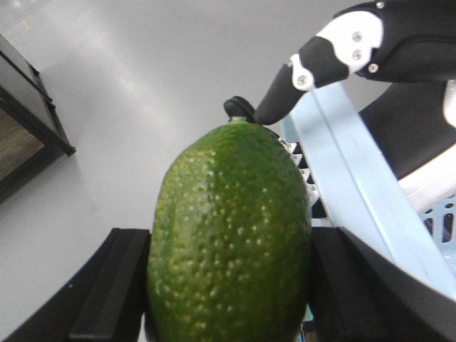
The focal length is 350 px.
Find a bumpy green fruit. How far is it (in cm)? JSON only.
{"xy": [229, 266], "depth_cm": 9.0}
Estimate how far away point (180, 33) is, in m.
2.319
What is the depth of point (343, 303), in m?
0.080
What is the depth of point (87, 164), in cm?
180.3
